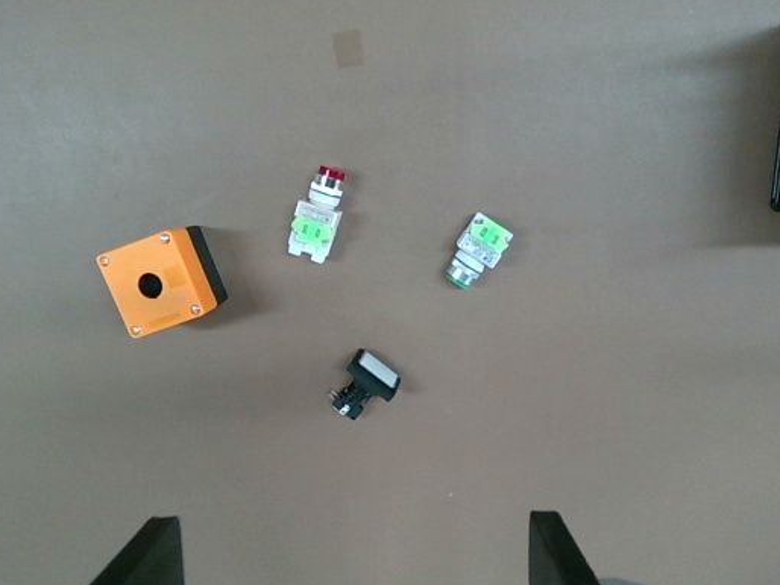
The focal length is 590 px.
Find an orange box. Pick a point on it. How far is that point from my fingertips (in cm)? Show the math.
Where the fingertips would meet: at (359, 527), depth ≈ 16.4 cm
Orange box: at (164, 279), depth ≈ 49.5 cm
Forward = object depth - fingertip depth = 49.5 - 16.4 = 33.1 cm
Right of the fingertips ≈ -18.5 cm
Down from the fingertips ≈ -8.4 cm
Straight-line distance = sqrt(forward^2 + right^2 + down^2) = sqrt(33.1^2 + (-18.5)^2 + (-8.4)^2) = 38.8 cm
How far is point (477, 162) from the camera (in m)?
0.522
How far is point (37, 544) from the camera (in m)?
0.630
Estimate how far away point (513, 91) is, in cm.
50.7
